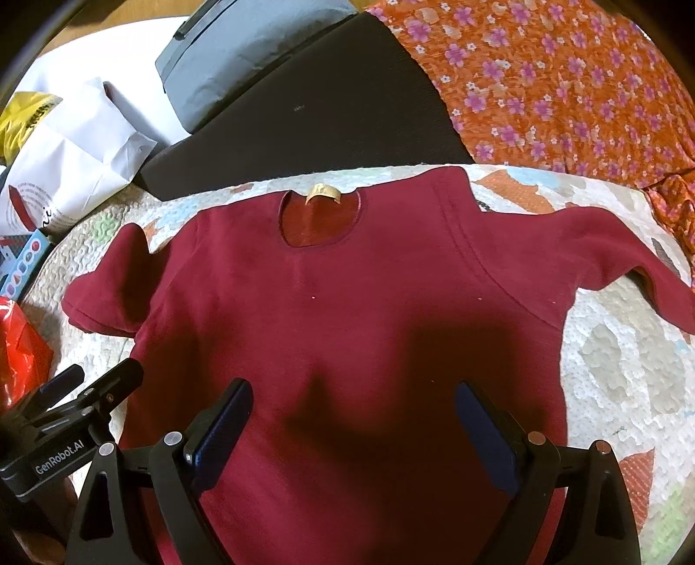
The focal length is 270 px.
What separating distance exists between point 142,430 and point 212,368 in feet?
0.293

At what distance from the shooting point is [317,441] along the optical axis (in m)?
0.146

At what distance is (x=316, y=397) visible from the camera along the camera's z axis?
6.45 inches

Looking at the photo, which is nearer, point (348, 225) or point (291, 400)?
point (291, 400)

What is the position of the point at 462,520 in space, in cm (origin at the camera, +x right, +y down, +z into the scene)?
(6.4, 12.1, 10.5)

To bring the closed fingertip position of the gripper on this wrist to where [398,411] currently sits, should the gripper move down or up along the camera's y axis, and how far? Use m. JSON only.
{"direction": "down", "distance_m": 0.027}

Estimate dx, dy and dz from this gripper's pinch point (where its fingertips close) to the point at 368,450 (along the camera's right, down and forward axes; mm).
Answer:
(10, 48, 10)

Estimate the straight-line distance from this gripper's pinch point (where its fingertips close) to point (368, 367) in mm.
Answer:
42

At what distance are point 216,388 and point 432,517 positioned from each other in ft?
0.556

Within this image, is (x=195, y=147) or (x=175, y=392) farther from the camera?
(x=195, y=147)

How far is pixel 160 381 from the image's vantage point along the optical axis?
17.8cm

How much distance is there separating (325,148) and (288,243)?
21.4cm

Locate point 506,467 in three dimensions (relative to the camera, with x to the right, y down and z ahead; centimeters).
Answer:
(4.8, 5.0, 6.1)

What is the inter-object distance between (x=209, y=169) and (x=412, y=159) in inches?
14.37

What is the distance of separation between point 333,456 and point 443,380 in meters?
0.082

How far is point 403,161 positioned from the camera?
35.9 centimetres

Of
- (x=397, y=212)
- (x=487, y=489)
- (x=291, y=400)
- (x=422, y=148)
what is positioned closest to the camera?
(x=487, y=489)

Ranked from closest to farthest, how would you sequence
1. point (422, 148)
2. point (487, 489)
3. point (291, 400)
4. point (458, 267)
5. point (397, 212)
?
point (487, 489) < point (291, 400) < point (458, 267) < point (397, 212) < point (422, 148)

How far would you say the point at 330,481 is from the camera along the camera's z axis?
0.427ft

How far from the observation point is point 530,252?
19.0 centimetres

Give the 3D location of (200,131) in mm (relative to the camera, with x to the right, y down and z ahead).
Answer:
(-272, -319, 355)

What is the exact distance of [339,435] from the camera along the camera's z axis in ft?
0.483

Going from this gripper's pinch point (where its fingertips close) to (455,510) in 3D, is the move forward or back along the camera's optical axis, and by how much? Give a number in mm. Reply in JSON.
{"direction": "back", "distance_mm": 20}

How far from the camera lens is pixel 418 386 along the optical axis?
0.157 meters

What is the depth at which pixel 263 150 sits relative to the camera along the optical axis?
373 millimetres

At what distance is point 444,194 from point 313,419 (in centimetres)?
22.0

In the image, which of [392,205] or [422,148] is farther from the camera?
[422,148]
